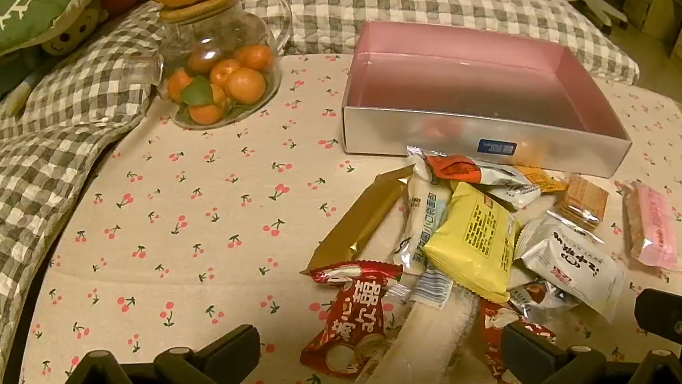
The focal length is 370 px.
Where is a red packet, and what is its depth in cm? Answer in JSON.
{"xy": [353, 330], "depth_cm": 19.6}
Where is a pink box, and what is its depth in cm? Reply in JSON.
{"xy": [492, 96], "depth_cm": 36.3}
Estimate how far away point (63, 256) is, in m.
0.226
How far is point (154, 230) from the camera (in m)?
0.261
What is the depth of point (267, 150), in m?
0.313
